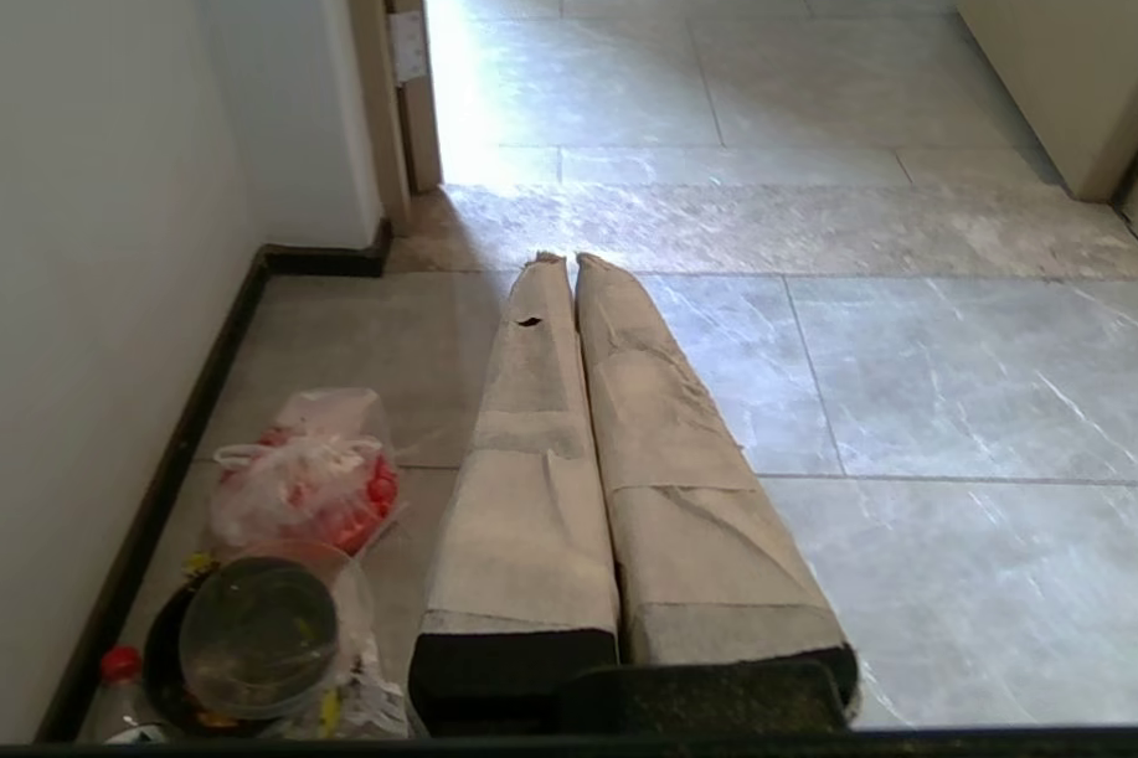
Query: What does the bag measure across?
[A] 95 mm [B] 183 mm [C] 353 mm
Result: [B]
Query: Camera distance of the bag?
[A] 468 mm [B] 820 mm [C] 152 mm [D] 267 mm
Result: [B]
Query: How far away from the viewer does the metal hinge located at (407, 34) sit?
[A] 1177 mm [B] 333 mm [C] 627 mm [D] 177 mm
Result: [A]
